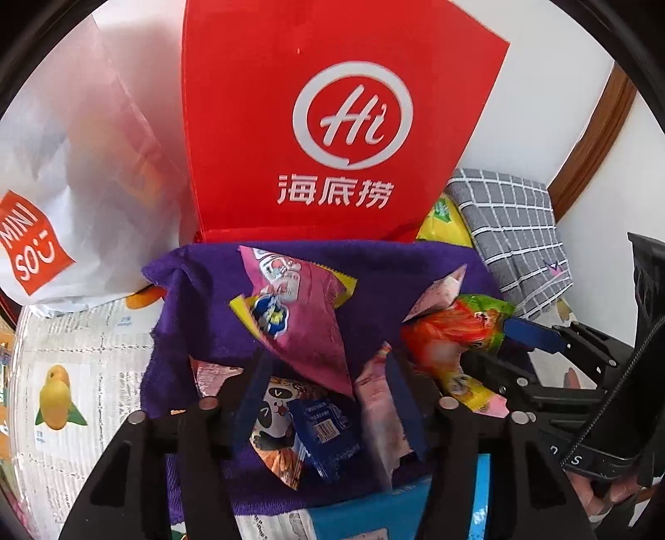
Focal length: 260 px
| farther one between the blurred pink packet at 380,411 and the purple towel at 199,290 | purple towel |
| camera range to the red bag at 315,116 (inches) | 5.4 |
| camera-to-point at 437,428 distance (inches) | 2.6 |
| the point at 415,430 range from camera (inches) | 2.8 |
